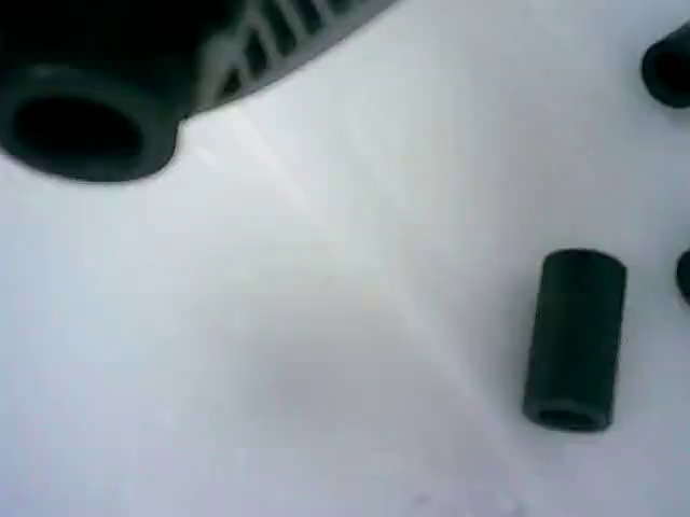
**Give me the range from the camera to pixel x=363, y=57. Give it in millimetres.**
Estimated at 198 mm.

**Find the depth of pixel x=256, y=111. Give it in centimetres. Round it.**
Roughly 21 cm.

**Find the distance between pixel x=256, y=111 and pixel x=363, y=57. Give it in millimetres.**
Roughly 51 mm in a straight line.

